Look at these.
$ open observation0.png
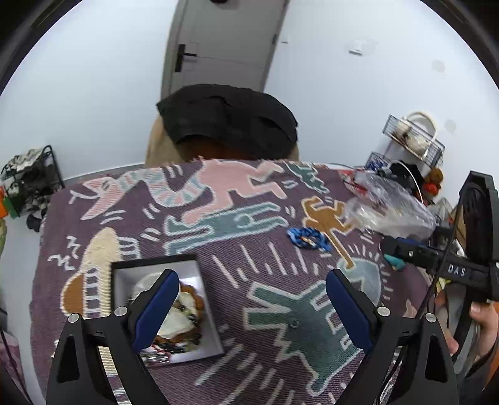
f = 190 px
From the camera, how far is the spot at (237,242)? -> 30.3 centimetres
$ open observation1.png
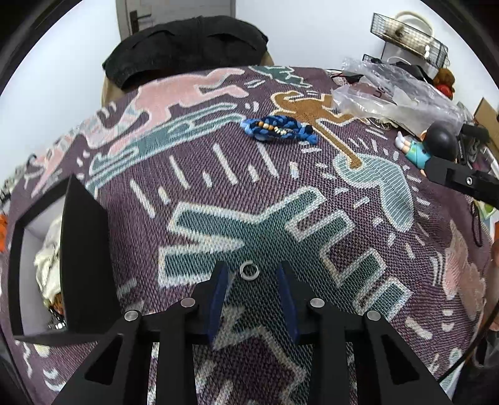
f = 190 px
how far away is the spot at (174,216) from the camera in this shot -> 14.9 centimetres
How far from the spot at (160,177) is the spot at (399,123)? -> 32.2 centimetres
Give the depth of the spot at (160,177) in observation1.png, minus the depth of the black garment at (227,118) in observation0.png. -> -37.7 centimetres
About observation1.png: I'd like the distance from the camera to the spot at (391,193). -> 17.0 centimetres
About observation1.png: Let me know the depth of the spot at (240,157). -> 18.5 centimetres
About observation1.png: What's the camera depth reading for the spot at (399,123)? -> 19.1 centimetres
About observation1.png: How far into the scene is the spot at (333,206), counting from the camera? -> 15.8 centimetres
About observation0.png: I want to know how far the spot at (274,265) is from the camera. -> 28.6 centimetres
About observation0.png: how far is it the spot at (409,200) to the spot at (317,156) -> 84.7 centimetres
